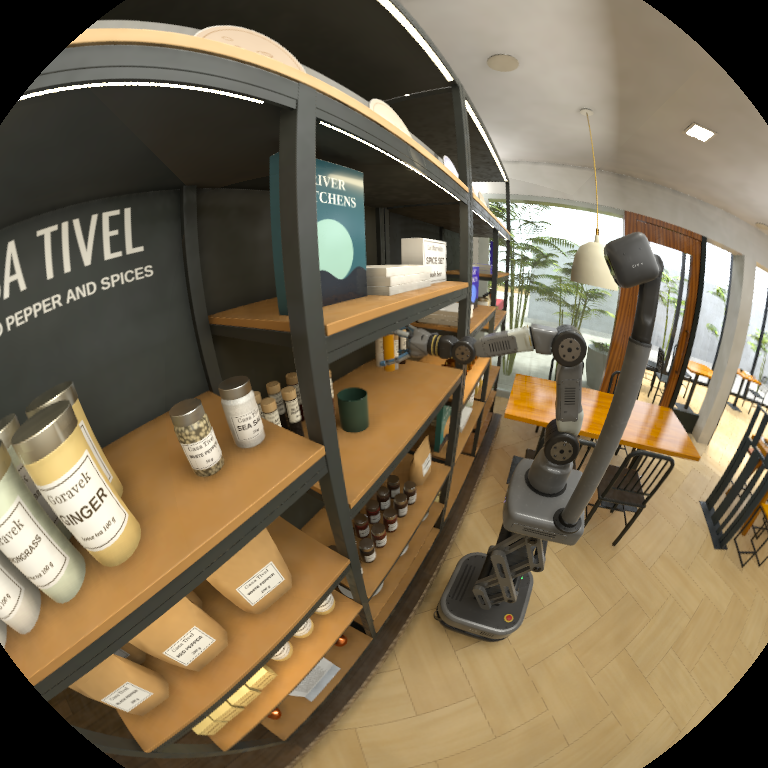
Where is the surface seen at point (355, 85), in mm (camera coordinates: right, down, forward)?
(-103, -1083, 590)

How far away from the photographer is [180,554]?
0.656ft

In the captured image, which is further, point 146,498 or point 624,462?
point 624,462

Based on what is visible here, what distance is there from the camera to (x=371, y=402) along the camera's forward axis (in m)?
0.83

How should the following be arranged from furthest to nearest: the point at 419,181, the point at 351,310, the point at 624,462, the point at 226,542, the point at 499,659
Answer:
the point at 624,462 → the point at 499,659 → the point at 419,181 → the point at 351,310 → the point at 226,542

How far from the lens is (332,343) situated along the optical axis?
36.3 centimetres

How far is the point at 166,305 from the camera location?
42.5cm

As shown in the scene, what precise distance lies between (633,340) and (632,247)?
171 millimetres

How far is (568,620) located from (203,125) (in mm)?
2273

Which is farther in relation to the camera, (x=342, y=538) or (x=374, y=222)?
(x=374, y=222)

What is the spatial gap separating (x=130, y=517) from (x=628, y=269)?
30.74 inches

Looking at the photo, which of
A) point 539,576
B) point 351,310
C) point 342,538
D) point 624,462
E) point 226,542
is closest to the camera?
point 226,542

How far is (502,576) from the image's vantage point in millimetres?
829

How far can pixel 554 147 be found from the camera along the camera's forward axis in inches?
62.38

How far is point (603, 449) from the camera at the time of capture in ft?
1.50

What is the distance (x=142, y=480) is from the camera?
0.940 feet

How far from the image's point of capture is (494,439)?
247.3cm

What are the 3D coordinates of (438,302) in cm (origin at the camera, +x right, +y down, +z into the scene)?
(13.9, -20.7, 68.1)

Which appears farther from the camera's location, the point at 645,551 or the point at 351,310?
the point at 645,551

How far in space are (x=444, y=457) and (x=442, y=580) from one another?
2.713 ft

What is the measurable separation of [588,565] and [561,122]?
321.5 cm

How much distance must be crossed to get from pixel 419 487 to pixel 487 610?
770 mm

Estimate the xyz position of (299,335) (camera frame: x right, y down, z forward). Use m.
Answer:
(-0.102, -0.059, 0.325)
